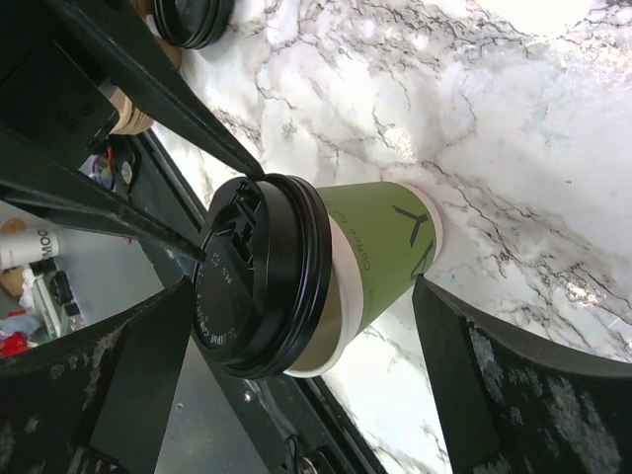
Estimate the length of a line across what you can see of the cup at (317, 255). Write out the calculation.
Physical size ≈ 8.2 cm
Opposite edges: (309, 377), (322, 188)
Apparent size = sqrt((322 - 309)^2 + (377 - 188)^2) = 189 px
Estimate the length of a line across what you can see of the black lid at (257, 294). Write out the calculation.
Physical size ≈ 8.0 cm
Opposite edges: (239, 376), (284, 176)
Apparent size = sqrt((284 - 239)^2 + (376 - 176)^2) = 205 px
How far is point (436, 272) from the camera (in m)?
0.242
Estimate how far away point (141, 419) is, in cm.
10.4
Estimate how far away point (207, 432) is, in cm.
49.9
